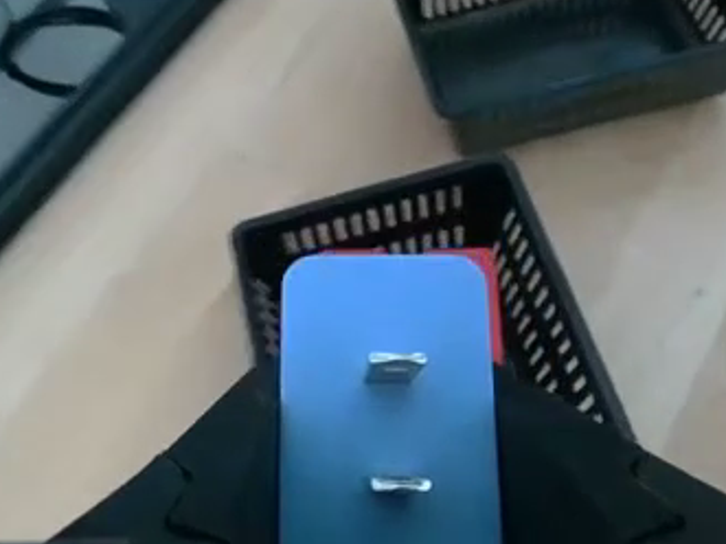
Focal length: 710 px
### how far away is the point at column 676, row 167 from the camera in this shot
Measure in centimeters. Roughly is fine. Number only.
33

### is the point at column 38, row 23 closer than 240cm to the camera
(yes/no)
yes

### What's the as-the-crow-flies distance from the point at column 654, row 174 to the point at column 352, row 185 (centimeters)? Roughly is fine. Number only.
14

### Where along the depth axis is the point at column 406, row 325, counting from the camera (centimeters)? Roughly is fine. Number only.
9

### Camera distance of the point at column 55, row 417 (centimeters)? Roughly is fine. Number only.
30

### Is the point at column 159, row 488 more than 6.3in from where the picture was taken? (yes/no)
no

